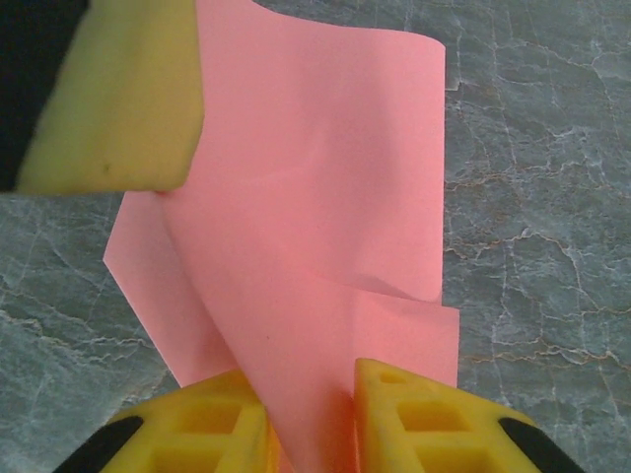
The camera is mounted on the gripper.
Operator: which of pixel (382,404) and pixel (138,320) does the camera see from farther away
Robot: Pixel (138,320).
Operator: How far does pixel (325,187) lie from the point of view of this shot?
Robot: 12.1 centimetres.
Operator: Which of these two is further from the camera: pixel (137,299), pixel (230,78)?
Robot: Pixel (230,78).
